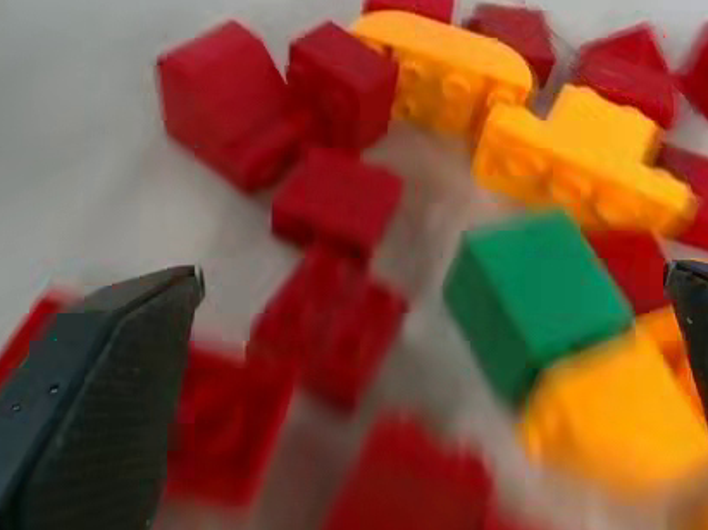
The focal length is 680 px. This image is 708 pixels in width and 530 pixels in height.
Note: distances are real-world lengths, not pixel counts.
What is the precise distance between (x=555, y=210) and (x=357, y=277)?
54 mm

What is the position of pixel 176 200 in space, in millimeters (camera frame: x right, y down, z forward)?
(-53, -19, 206)

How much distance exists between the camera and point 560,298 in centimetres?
15.8

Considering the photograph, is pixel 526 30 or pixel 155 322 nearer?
pixel 155 322

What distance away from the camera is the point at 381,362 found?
7.02 inches

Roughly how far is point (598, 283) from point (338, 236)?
0.222ft

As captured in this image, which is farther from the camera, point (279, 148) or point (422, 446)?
point (279, 148)

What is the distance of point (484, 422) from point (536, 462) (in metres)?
0.015

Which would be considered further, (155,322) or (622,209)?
(622,209)

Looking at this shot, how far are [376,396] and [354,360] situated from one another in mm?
18

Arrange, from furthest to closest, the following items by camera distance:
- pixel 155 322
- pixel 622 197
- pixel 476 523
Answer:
1. pixel 622 197
2. pixel 476 523
3. pixel 155 322

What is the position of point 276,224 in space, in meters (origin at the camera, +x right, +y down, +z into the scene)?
(-0.021, -0.011, 0.192)

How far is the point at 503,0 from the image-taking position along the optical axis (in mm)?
282

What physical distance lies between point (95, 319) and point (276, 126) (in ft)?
0.445

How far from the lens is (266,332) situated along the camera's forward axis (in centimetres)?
16.3

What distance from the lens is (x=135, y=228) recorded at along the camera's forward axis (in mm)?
200

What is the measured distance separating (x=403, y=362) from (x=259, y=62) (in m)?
0.096

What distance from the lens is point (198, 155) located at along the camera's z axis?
0.211 metres

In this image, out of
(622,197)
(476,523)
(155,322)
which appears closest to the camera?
(155,322)

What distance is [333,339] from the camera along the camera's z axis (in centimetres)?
16.3

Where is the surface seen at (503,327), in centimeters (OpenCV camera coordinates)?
(3.6, 1.5, 16.0)

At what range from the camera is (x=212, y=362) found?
0.485 feet

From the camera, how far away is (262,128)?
20.2 centimetres
